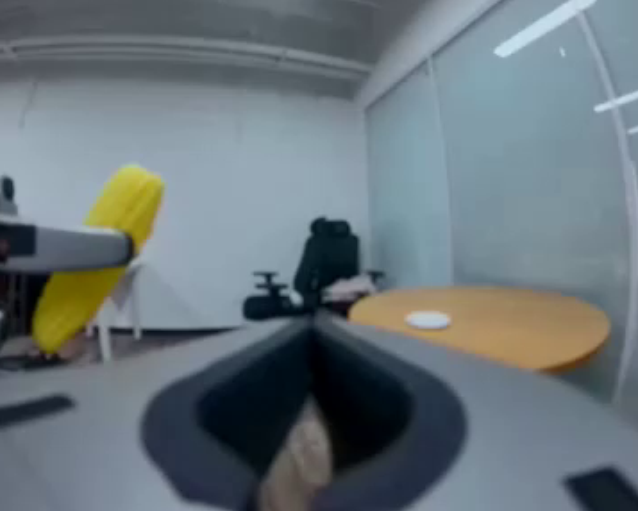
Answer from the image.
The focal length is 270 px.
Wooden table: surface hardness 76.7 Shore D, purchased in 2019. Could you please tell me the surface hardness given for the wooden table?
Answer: The wooden table's surface hardness is given as 76.7 Shore D.
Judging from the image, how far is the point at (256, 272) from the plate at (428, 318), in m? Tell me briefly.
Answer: Somewhere around 1.75 m.
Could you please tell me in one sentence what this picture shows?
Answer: A wide-angle view from a gripper-mounted camera shows a room with a round-edged wooden table, a black office chair, a frosted glass wall and a bright yellow object on the left.
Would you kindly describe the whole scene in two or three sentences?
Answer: The camera looks past a grey and black gripper into a room with white walls and a frosted glass partition on the right. A light wooden table with a white round item on it stands near the glass, with a black office chair behind it. On the left, a grey arm-like part reaches in beside a bright yellow, elongated object.
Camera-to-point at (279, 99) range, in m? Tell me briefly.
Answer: I'd say 2.55 m.
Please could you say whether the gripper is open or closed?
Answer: It appears closed.
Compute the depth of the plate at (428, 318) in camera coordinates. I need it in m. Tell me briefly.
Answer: That's 0.96 m.
